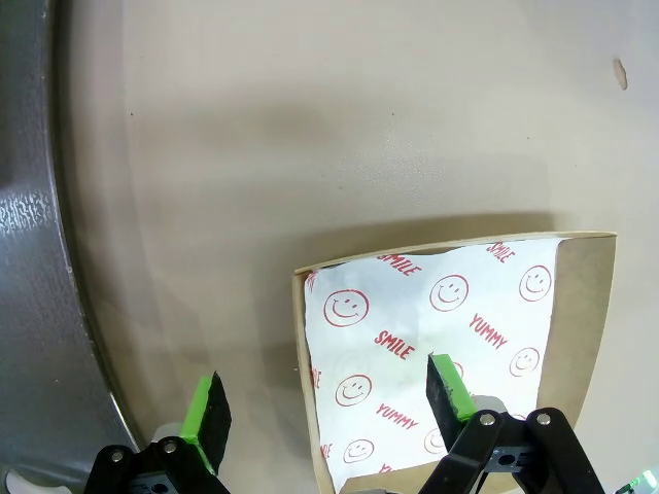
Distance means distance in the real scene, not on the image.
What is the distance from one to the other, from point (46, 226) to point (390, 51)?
166mm

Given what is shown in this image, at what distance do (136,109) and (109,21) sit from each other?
45 millimetres

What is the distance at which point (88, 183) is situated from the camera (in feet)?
0.441

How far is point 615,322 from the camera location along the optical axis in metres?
0.171

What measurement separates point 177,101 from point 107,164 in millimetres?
40

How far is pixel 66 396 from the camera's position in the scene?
0.161m

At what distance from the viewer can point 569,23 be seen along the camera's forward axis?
0.125 meters

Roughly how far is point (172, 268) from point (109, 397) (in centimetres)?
8.7

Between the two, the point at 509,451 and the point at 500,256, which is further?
the point at 500,256

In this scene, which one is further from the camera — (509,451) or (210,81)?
(210,81)

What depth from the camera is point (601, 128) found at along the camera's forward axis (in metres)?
0.140

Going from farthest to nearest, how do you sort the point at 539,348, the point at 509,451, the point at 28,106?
the point at 539,348 → the point at 28,106 → the point at 509,451

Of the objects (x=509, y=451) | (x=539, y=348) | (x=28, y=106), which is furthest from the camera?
(x=539, y=348)

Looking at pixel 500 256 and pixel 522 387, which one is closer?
pixel 500 256

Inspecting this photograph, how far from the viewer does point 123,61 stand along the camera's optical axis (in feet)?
0.400

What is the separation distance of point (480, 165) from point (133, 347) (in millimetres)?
176

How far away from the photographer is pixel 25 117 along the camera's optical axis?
0.394 ft

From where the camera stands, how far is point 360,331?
16.0cm

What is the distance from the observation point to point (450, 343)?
16.5 cm

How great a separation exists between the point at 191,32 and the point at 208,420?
0.464 feet

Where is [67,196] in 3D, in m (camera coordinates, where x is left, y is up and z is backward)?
(0.115, 0.025, -0.135)

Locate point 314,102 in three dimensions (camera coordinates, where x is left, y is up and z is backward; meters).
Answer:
(0.006, 0.056, -0.133)

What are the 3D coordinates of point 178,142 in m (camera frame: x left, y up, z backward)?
(0.059, 0.043, -0.133)
